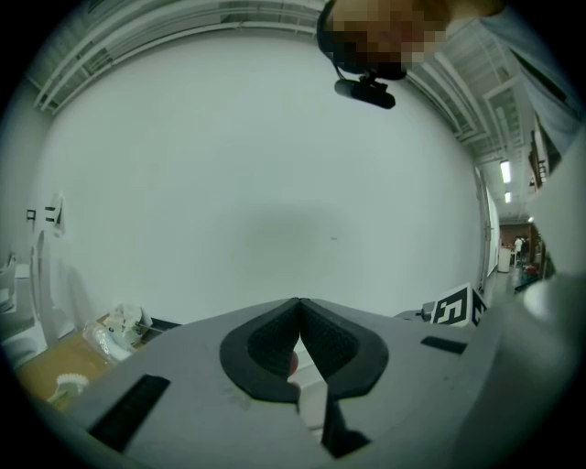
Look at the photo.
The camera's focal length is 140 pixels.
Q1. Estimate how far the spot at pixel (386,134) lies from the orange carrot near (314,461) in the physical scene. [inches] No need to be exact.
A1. No orange carrot in view

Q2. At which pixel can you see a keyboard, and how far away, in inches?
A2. Not found

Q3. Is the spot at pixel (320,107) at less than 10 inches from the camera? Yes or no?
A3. No

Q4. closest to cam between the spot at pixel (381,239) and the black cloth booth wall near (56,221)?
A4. No black cloth booth wall in view

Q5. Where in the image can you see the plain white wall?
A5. (275,183)

